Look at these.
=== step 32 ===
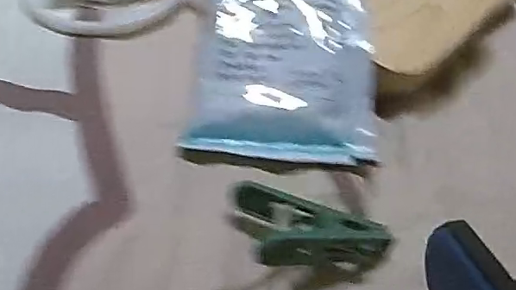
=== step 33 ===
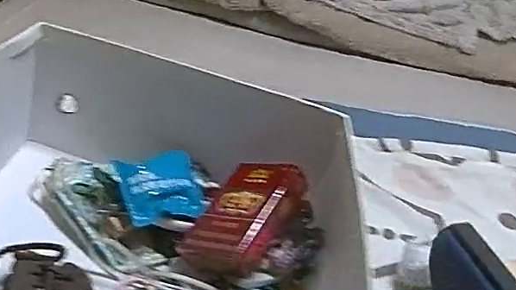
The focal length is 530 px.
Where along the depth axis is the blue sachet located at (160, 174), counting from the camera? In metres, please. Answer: 0.390 m
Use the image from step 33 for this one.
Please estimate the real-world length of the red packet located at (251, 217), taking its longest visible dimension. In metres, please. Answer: 0.098 m
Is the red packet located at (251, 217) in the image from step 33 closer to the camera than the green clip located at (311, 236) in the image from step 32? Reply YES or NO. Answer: NO
